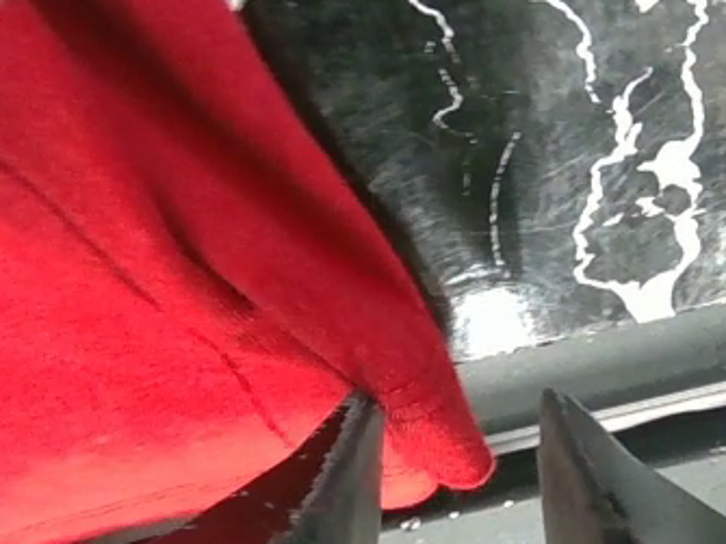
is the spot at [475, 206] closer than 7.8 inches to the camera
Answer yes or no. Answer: Yes
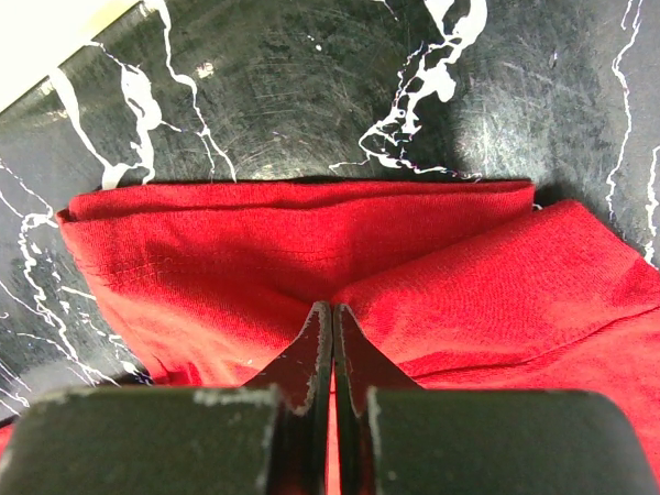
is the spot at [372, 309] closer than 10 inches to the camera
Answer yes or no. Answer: Yes
